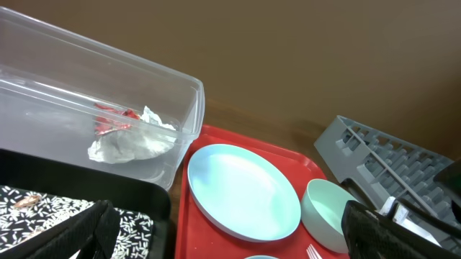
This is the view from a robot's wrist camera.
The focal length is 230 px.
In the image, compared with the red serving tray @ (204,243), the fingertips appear higher.
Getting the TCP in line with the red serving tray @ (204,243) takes 3.0 cm left and 16.3 cm down.
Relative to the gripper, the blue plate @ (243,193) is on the right.
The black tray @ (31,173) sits 24.3 cm from the gripper's fingertips.
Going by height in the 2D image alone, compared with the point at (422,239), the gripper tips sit higher.
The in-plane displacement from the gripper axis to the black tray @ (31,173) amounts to 20.1 cm left and 6.9 cm down.
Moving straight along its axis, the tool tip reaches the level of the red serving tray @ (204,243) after 11.2 cm.
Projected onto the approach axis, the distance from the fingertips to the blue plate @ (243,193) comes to 21.1 cm.
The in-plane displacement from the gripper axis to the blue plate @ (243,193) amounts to 2.0 cm right and 17.6 cm down.
